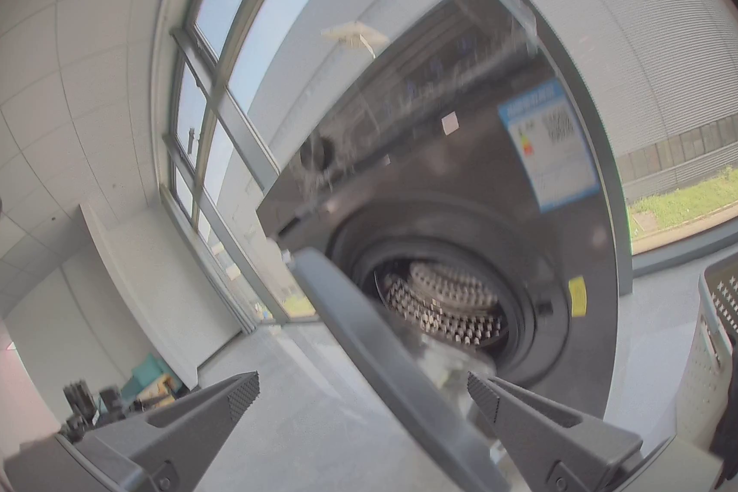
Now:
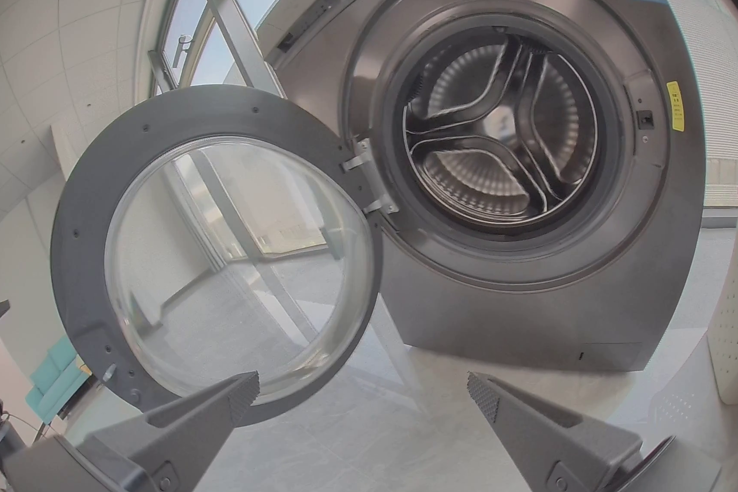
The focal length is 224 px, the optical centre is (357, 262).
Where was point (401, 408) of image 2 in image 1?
[403, 466]
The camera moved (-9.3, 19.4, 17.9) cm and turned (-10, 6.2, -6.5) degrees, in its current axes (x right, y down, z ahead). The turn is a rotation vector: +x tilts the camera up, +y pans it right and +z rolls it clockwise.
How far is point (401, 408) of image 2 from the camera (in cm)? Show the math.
In image 1: (403, 466)
Lens distortion: too large to triangulate
Estimated depth ≈ 46.1 cm
